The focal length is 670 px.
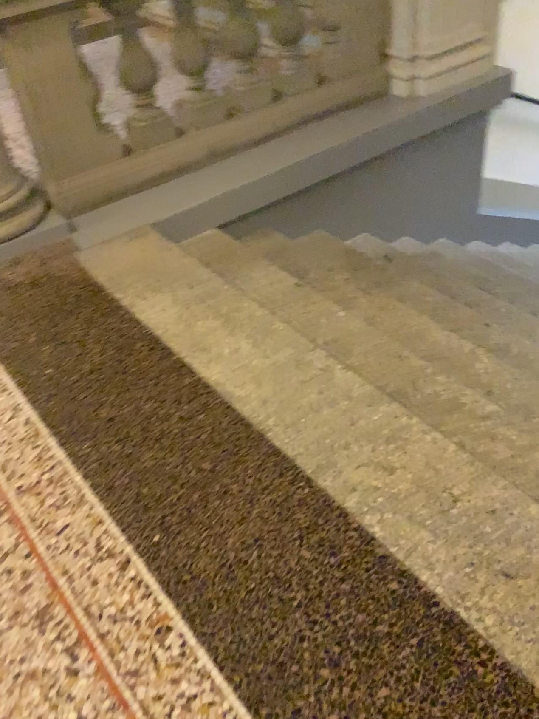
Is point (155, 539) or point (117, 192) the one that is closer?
point (155, 539)

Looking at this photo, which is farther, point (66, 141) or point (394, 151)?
point (394, 151)

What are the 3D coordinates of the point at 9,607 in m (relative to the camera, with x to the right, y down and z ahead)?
(-0.59, 0.56, 1.52)

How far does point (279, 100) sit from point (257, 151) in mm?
330

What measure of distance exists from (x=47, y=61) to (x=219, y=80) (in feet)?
6.06

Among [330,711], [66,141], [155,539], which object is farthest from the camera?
[66,141]

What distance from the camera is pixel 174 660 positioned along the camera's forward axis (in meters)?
1.38

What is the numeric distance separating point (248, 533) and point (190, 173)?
6.82 ft

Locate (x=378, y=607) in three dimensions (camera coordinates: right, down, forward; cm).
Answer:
(23, 53, 143)

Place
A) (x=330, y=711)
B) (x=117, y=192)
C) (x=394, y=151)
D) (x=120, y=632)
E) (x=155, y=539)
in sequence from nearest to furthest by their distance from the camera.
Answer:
(x=330, y=711), (x=120, y=632), (x=155, y=539), (x=117, y=192), (x=394, y=151)

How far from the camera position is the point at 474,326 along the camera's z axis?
2.80 meters

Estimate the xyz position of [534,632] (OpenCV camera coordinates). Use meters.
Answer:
(0.53, 0.55, 1.35)

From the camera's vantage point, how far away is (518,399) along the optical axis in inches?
87.3

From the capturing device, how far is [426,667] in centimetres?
132

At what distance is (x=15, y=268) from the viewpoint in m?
2.70

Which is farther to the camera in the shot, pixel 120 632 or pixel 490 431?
pixel 490 431

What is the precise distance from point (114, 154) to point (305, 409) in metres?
1.76

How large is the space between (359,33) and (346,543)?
115 inches

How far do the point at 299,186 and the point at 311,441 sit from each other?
6.09 feet

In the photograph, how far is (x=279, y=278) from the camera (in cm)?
277

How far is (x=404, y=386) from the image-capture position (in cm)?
216

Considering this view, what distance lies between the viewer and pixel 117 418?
6.44 feet

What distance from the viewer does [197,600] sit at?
148cm
